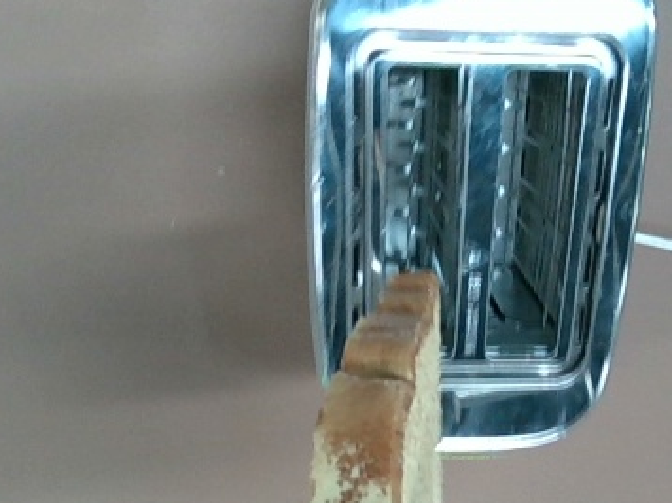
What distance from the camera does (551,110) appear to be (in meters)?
0.371

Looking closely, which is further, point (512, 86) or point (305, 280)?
point (305, 280)

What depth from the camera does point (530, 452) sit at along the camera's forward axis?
58.1 centimetres

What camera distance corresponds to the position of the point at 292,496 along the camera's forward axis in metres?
0.596

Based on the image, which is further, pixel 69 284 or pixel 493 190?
pixel 69 284

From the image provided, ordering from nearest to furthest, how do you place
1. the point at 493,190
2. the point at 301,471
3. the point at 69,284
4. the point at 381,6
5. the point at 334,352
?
the point at 381,6 → the point at 493,190 → the point at 334,352 → the point at 69,284 → the point at 301,471

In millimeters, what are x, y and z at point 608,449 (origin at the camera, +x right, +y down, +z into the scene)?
(226, 164, 577)

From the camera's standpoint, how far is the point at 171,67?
500 millimetres

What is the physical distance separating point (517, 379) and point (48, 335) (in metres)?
0.362

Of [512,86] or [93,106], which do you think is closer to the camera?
[512,86]

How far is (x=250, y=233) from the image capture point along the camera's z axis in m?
0.531

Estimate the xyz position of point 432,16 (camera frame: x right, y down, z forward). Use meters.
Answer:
(0.041, -0.097, 0.311)

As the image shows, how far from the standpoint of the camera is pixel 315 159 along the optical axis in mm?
341

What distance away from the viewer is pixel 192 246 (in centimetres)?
53.5

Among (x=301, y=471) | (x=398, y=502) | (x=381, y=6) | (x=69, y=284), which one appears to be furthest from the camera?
(x=301, y=471)

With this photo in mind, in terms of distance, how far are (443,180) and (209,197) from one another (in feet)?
0.727

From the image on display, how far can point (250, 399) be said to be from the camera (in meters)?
0.571

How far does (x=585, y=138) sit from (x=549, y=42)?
0.048 meters

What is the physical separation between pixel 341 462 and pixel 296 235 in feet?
1.306

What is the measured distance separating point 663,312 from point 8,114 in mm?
485

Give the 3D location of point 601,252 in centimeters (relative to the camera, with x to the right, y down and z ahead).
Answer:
(12.7, 0.0, 34.2)

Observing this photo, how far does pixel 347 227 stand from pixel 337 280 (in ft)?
0.087

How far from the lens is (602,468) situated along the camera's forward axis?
58.3cm
